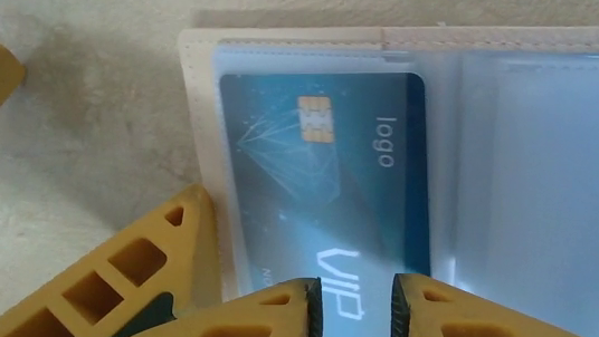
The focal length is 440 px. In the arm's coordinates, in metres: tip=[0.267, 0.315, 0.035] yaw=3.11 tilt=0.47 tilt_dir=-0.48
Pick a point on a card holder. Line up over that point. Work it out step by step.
Card holder: at (581, 208)
Going straight down, the gripper lands at: (384, 260)
Gap right in the picture ≈ 0.041 m
Gap up in the picture ≈ 0.019 m
Picture right, in the arm's axes = (cos(yaw), sin(yaw)) = (cos(3.11), sin(3.11)) = (-1.000, 0.032)
Picture up, in the arm's axes = (-sin(yaw), cos(yaw)) = (-0.032, -1.000)
Move = gap right × picture right + gap up × picture up = 0.041 × (-1.000, 0.032) + 0.019 × (-0.032, -1.000) = (-0.042, -0.018) m
Target = tip + move = (0.267, 0.315) + (-0.042, -0.018) = (0.225, 0.297) m
Distance to move = √((-0.042)² + (-0.018)²) = 0.046 m
Already lined up (within 0.02 m)? 0.046 ≥ 0.02, so no
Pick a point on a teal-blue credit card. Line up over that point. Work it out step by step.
Teal-blue credit card: at (325, 174)
Going straight down, the gripper lands at: (384, 260)
Gap right in the picture ≈ -0.015 m
Gap up in the picture ≈ 0.021 m
Picture right, in the arm's axes = (cos(yaw), sin(yaw)) = (cos(3.11), sin(3.11)) = (-1.000, 0.032)
Picture up, in the arm's axes = (-sin(yaw), cos(yaw)) = (-0.032, -1.000)
Move = gap right × picture right + gap up × picture up = -0.015 × (-1.000, 0.032) + 0.021 × (-0.032, -1.000) = (0.014, -0.021) m
Target = tip + move = (0.267, 0.315) + (0.014, -0.021) = (0.281, 0.294) m
Distance to move = √(0.014² + (-0.021)²) = 0.025 m
Already lined up (within 0.02 m)? 0.025 ≥ 0.02, so no
